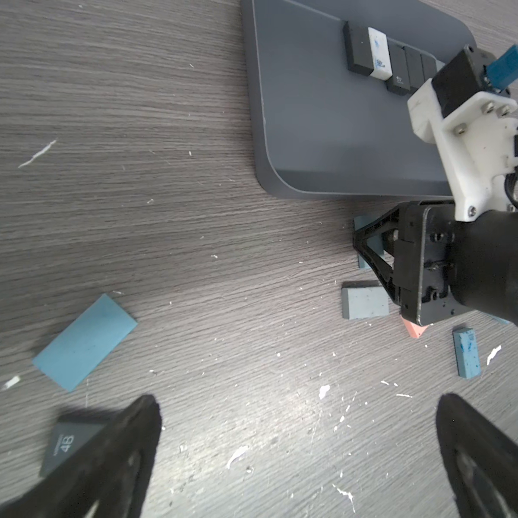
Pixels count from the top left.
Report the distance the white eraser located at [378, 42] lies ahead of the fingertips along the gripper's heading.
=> 29 cm.
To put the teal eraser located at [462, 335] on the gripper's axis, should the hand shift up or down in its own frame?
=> Down.
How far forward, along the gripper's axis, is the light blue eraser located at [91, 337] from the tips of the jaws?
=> 6 cm.
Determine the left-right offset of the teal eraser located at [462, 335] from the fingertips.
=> 18 cm to the right.
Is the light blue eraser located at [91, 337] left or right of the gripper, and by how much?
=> 11 cm to the left.
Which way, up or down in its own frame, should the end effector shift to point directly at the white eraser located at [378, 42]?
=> Up.
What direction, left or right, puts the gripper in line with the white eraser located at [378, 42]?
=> Right.
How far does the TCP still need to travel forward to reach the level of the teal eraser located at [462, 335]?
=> 17 cm.
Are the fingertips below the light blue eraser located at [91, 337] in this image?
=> Yes.
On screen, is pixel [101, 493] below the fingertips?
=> Yes.
